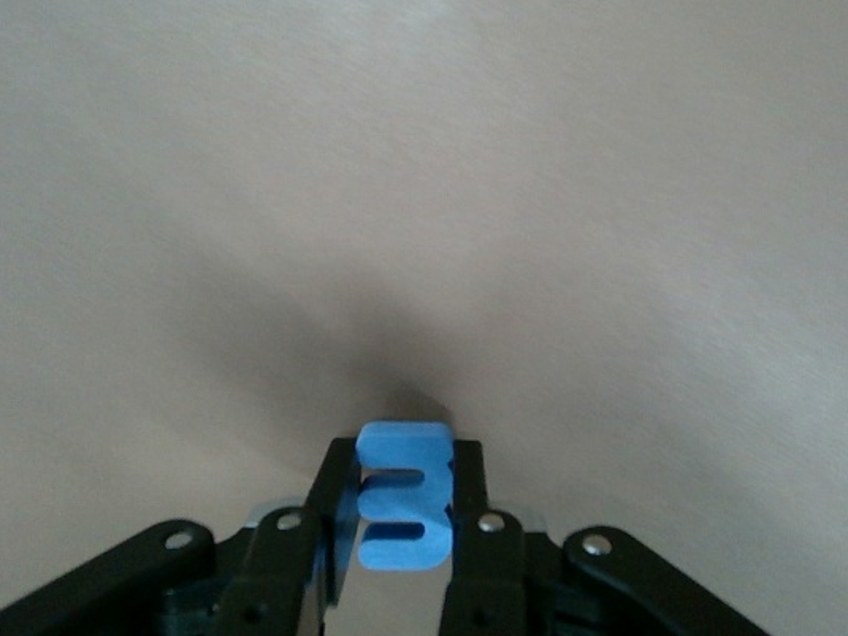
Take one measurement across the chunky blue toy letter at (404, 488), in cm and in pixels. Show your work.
True size ≈ 3.5 cm
Edge pixels: (404, 422), (404, 570)
Apparent size = 570 − 422 = 148 px
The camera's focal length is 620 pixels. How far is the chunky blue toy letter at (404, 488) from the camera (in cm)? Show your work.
Distance from the camera = focal length × true size ÷ apparent size = 620 × 3.5 ÷ 148 = 14.7 cm
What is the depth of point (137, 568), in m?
0.101
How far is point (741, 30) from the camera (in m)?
0.153
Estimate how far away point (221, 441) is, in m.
0.166
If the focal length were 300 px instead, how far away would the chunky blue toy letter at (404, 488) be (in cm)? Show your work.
Distance from the camera = focal length × true size ÷ apparent size = 300 × 3.5 ÷ 148 = 7.1 cm
